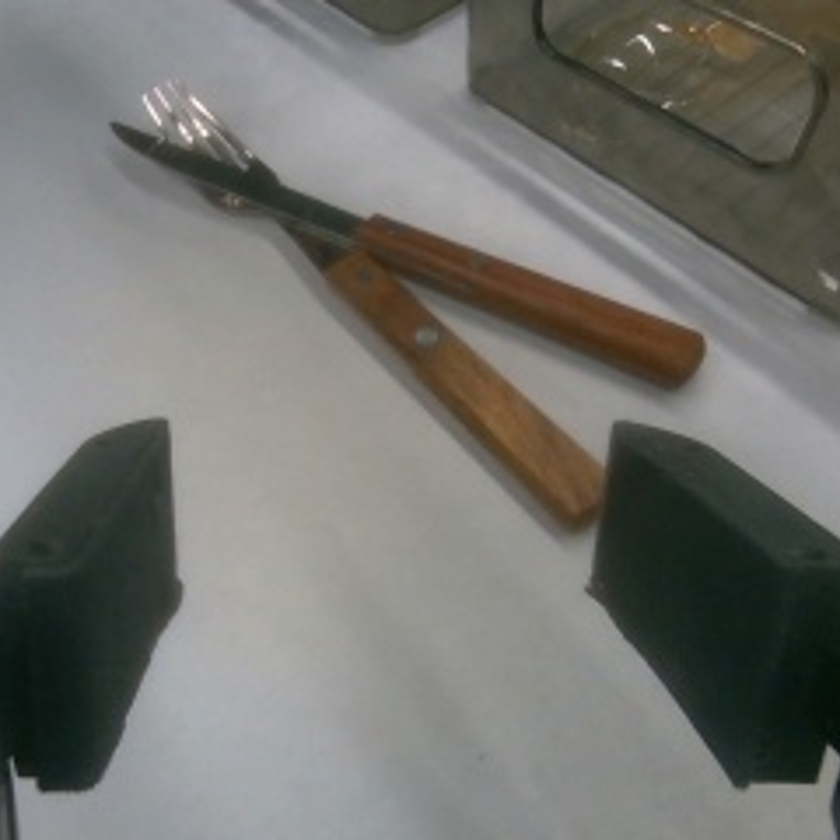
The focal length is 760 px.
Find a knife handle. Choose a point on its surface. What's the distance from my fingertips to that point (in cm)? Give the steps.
Where the fingertips would meet: at (377, 464), depth ≈ 11.2 cm
Knife handle: at (642, 341), depth ≈ 18.8 cm
Forward = object depth - fingertip depth = 18.8 - 11.2 = 7.6 cm
Right of the fingertips ≈ 7.1 cm
Down from the fingertips ≈ -2.6 cm
Total distance = √(forward² + right² + down²) = √(7.6² + 7.1² + (-2.6)²) = 10.7 cm
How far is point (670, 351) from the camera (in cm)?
18.5
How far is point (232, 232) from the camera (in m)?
0.245
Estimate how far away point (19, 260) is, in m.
0.252
